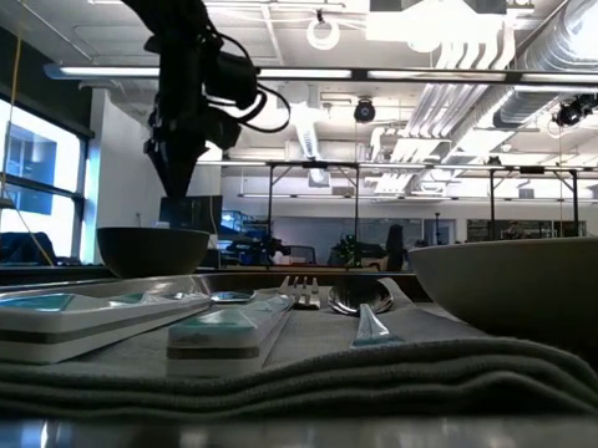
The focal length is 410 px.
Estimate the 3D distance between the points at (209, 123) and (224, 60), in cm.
14.3
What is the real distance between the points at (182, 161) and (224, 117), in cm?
9.2
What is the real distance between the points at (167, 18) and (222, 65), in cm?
8.6
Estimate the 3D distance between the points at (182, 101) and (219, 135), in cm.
8.9
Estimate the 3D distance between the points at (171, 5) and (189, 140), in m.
0.18
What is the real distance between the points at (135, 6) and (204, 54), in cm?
10.2
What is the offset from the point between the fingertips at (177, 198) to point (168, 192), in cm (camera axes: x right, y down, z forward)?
-1.7, -0.9, 1.1
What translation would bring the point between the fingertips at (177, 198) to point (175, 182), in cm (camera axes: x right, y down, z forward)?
0.8, -1.9, -2.8
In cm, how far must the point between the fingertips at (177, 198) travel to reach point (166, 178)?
3.7
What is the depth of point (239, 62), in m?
0.60
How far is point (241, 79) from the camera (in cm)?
59.0
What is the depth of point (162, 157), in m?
0.57
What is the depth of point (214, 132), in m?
0.50
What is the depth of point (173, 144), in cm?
51.6
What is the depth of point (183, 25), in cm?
54.1
